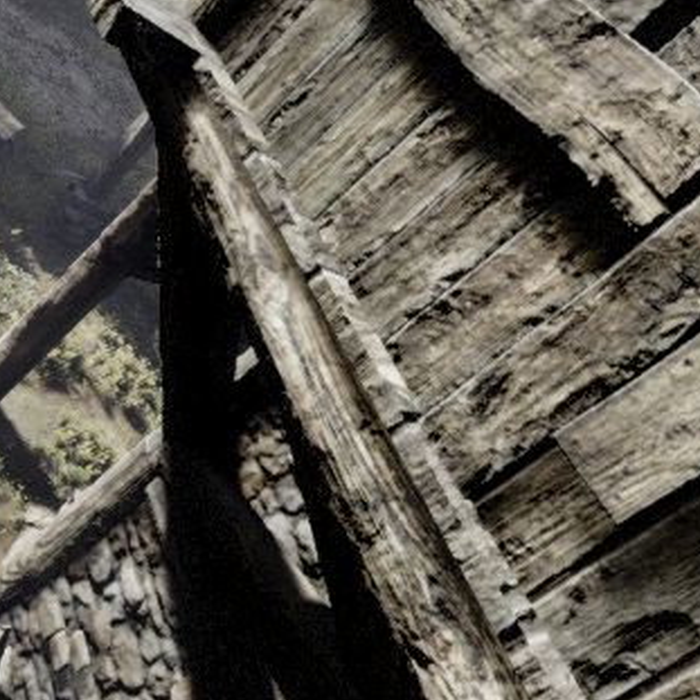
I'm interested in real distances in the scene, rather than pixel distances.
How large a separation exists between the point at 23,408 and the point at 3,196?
3714mm

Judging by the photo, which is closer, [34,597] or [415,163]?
[415,163]

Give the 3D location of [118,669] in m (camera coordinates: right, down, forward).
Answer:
(-1.63, 2.23, 5.38)

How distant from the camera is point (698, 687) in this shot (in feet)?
4.53

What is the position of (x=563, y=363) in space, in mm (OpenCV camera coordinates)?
(473, 24, 1585)

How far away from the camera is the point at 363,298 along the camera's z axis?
1.98 metres

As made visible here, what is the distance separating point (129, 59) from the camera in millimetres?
2727

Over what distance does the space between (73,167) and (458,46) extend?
12.4 meters

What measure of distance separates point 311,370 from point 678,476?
3.02 feet

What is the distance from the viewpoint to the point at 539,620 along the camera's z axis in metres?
1.55

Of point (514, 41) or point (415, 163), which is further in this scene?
point (415, 163)

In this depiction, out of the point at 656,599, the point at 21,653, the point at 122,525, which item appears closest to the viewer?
the point at 656,599

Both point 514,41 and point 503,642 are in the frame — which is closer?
point 503,642

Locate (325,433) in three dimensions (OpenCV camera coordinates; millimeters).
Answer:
(-61, 203, 1860)

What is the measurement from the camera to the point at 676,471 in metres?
1.41

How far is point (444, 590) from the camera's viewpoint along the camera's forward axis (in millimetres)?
1619

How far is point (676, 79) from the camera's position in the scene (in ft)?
5.03

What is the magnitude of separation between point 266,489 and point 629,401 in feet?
12.0

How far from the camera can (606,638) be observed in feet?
4.85

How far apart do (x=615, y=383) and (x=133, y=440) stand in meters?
8.55

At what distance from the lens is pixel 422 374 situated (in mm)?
1829

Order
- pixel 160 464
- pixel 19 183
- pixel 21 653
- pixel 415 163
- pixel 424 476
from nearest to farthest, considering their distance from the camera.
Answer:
pixel 424 476 < pixel 415 163 < pixel 160 464 < pixel 21 653 < pixel 19 183

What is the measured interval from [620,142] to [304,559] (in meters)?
3.63
